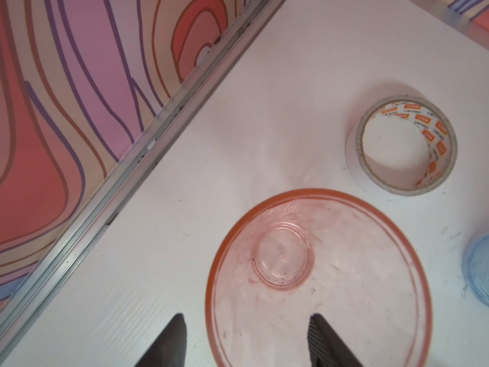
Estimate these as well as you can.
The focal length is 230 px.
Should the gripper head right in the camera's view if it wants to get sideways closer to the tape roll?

yes

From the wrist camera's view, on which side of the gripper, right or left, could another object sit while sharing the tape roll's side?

right

